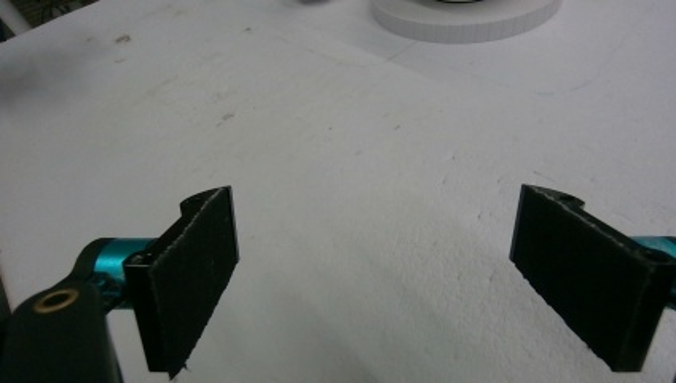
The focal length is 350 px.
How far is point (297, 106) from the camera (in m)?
0.25
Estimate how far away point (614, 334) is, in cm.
6.9
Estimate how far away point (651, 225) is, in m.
0.15
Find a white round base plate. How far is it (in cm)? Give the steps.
Pixel: (426, 19)
Edges: (378, 21), (544, 21)
Size in pixels = 544 − 378 = 166 px
Physical size ≈ 13.4 cm
Distance = focal length × physical size ÷ size in pixels = 350 × 13.4 ÷ 166 = 28.3 cm
